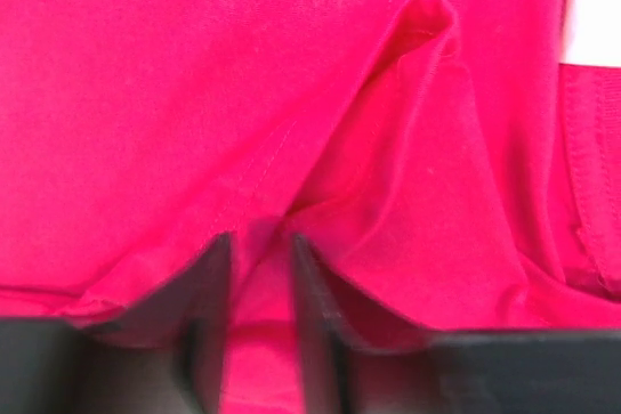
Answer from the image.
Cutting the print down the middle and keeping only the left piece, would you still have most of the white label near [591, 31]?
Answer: No.
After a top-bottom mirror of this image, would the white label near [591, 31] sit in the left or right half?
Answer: Right.
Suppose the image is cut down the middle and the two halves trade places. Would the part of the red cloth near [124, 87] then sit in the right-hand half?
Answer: Yes.
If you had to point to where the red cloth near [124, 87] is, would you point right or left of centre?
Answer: Left.
